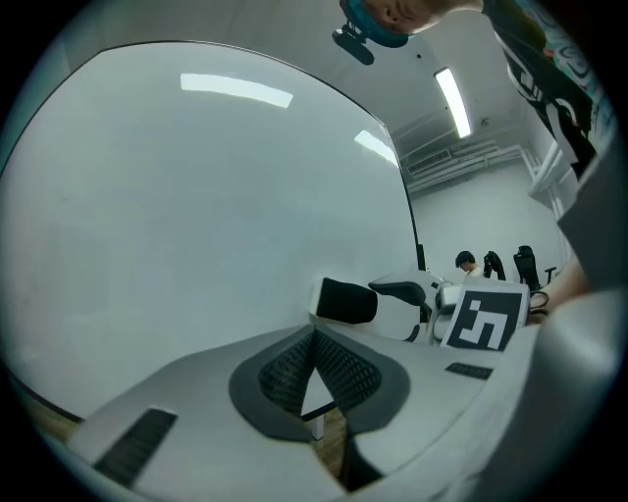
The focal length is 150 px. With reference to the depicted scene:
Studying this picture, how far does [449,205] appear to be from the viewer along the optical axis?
2.383 metres

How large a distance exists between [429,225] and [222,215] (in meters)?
3.685

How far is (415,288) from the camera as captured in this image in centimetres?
17.5

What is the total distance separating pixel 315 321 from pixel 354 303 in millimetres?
61

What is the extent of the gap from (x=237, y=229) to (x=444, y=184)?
397.7 cm

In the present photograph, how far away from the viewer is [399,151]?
8.121ft

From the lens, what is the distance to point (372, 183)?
1.103 ft

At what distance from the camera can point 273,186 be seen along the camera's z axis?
0.196 metres

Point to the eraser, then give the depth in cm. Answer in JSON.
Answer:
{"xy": [345, 301], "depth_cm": 19.3}

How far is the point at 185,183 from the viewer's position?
135mm

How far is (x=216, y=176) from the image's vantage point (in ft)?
0.512

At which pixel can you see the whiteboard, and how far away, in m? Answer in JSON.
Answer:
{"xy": [197, 197], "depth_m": 0.142}

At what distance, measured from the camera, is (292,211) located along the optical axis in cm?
20.8

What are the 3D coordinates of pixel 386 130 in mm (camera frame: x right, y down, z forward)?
(312, -521, 503)

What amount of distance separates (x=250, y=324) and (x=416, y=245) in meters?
0.493

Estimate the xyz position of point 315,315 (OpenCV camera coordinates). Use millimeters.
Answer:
(2, 85, 184)

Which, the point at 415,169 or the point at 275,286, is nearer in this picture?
the point at 275,286

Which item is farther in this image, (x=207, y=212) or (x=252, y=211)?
(x=252, y=211)

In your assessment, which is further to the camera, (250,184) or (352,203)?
(352,203)
